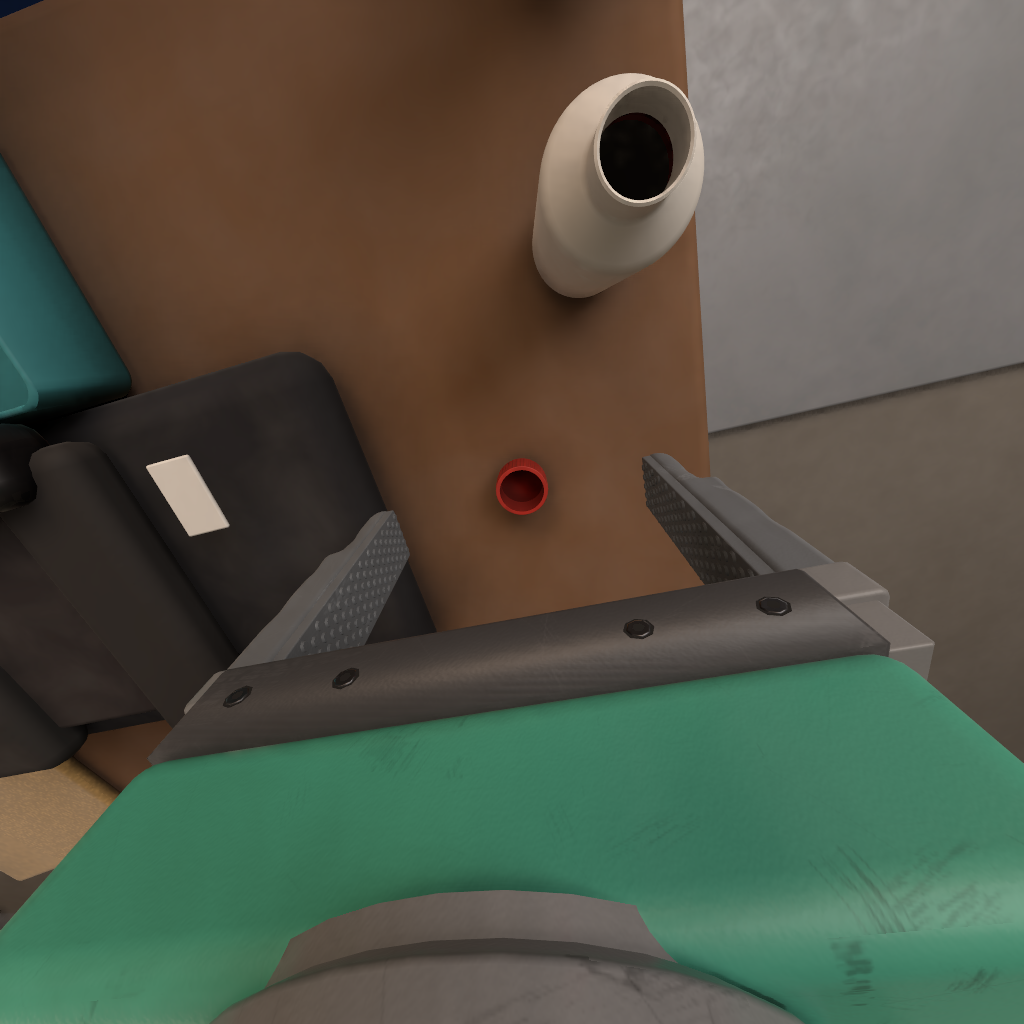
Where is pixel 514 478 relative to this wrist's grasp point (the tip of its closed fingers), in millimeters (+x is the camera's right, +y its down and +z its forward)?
(-2, -17, 46)

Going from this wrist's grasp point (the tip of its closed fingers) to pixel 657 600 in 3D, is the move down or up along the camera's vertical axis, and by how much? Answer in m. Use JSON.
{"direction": "down", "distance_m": 0.017}

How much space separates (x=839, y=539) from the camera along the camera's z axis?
1080 mm

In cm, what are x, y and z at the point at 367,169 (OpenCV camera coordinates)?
(-6.3, -14.9, 18.0)

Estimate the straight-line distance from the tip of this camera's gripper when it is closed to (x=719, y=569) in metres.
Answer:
0.093

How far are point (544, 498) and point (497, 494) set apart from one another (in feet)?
0.083

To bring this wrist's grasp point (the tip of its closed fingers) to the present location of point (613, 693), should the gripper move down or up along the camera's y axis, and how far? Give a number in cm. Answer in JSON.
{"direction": "down", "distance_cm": 2.6}

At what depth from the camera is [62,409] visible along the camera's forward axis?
0.648 ft

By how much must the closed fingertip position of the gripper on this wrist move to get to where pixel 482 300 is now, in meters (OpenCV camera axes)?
(-0.018, -0.100, 0.013)

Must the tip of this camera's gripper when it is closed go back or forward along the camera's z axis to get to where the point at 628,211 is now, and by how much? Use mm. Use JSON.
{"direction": "back", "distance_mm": 88}

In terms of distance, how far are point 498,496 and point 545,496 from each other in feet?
0.083

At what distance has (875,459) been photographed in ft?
3.262

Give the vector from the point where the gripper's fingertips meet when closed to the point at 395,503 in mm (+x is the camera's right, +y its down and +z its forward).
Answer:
(-72, -3, 56)

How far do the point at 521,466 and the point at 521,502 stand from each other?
0.029 meters

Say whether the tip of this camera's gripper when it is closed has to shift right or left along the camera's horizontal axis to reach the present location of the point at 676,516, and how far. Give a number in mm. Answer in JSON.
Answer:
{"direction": "right", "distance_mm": 53}

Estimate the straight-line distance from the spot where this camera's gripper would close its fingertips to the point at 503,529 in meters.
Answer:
0.063

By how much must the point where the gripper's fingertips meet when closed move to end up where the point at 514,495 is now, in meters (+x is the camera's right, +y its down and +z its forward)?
(-0.002, -0.008, 0.050)

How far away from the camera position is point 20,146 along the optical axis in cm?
17.9

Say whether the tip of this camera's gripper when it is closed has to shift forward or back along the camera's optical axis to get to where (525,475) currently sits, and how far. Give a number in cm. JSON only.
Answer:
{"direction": "forward", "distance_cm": 4.5}

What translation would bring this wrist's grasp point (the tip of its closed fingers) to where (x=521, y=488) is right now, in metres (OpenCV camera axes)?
(0.002, -0.012, 0.048)
